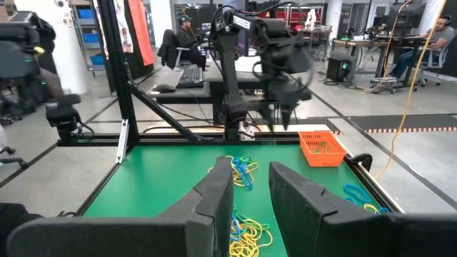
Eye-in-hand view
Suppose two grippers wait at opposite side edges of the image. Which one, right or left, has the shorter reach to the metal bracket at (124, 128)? Left
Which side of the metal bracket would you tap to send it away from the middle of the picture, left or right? Right
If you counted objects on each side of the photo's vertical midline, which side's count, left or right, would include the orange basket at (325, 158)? Right
